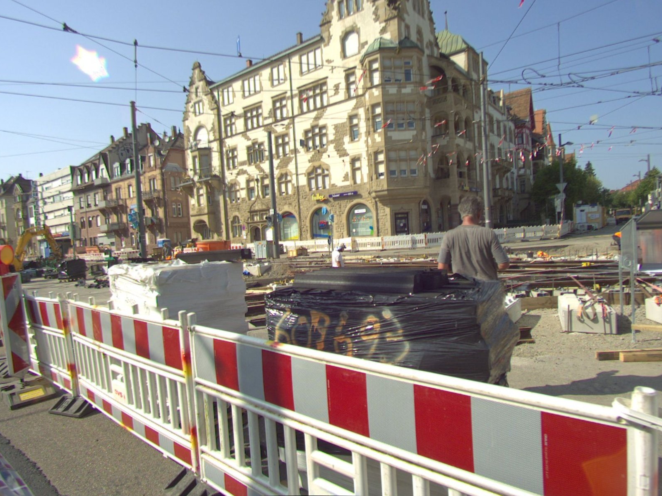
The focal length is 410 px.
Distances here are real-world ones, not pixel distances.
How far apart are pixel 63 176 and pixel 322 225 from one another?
59429 mm

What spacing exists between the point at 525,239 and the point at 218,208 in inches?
1229

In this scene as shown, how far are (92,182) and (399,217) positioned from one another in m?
55.0

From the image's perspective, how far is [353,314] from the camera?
414 inches

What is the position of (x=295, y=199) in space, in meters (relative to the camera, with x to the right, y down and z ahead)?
(-3.47, -4.60, 39.60)

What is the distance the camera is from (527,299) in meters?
9.63

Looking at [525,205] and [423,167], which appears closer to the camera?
[423,167]

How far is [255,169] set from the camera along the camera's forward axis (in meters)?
42.7

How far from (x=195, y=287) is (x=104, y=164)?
58872 millimetres

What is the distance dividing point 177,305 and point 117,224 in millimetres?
58864

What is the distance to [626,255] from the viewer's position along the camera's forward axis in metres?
7.53

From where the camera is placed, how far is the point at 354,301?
10791 millimetres

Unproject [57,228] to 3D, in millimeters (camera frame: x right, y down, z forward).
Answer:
(-51996, -3575, 76242)

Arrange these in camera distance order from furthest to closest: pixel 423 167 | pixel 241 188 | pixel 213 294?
pixel 241 188, pixel 423 167, pixel 213 294

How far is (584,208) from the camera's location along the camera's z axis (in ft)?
160

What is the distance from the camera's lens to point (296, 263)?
2549 cm

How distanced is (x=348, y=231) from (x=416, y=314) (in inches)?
1087

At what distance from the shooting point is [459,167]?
41.2 m

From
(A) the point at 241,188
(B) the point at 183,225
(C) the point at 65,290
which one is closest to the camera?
(C) the point at 65,290

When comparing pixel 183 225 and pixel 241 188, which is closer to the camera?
pixel 241 188

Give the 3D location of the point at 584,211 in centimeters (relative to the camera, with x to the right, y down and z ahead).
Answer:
(2908, -407, 4877)

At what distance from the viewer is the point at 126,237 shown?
2364 inches

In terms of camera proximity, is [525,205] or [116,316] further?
[525,205]
